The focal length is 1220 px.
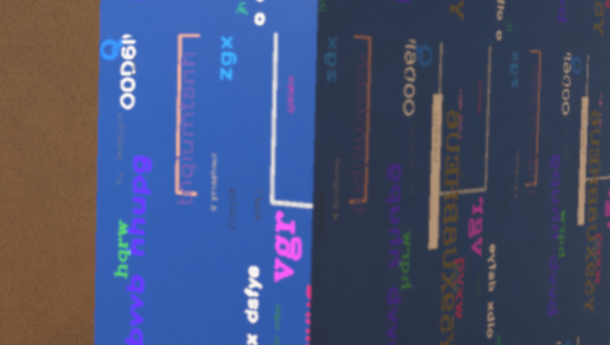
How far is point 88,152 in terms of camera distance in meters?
0.555

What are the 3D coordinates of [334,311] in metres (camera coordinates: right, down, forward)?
(0.005, 0.025, 0.224)

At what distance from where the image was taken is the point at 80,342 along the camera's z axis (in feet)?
1.830

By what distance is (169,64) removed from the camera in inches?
9.29

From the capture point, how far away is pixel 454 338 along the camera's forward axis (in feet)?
0.851

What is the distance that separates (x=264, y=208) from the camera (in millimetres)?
223

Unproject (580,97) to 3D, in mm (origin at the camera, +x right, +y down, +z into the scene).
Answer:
(67, -18, 301)

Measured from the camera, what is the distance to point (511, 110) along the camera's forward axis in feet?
0.898

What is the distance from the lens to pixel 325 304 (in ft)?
0.727

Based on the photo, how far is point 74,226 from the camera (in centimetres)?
54.9

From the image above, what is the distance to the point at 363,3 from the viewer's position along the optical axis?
0.225 meters

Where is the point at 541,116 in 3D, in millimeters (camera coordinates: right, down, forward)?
(54, -13, 285)
